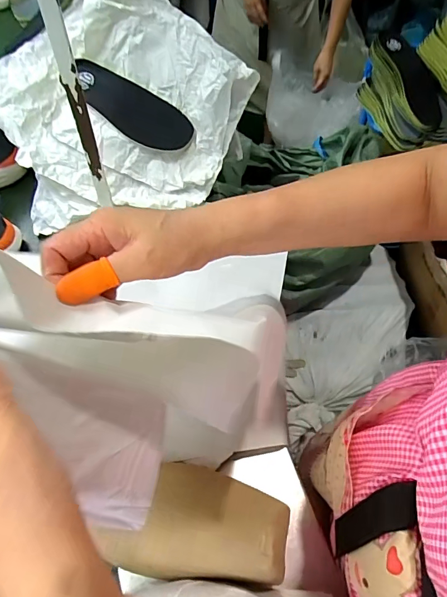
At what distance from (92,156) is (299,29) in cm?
125.2

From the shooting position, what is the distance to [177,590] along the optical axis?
0.370 m

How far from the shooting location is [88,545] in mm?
173

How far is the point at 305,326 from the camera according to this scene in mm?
1163

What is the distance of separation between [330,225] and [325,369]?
87.4 centimetres

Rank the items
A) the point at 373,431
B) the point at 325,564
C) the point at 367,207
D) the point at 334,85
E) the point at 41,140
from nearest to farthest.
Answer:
the point at 367,207, the point at 373,431, the point at 325,564, the point at 41,140, the point at 334,85

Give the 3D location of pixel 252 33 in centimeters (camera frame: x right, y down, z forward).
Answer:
(10.0, -90.8, 135.0)

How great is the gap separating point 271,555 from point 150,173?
629 mm

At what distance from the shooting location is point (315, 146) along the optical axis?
4.053 ft

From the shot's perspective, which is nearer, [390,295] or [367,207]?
[367,207]

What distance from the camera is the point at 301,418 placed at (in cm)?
103.6

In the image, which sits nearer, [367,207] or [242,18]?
[367,207]

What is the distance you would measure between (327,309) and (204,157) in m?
0.639

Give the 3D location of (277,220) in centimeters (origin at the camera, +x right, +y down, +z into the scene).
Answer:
(4.2, -6.1, 30.6)

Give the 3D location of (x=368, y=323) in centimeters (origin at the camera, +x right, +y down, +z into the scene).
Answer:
(43.5, 7.6, 118.5)

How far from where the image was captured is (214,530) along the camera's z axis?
1.212ft

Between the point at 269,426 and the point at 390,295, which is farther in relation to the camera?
the point at 390,295

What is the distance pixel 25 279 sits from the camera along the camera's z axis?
23.4 cm

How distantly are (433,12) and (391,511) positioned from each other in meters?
2.131

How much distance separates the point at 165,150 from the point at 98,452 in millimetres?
598

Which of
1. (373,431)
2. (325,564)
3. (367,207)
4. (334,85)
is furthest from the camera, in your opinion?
(334,85)

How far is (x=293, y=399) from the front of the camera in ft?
3.498

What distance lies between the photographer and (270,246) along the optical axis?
328 millimetres
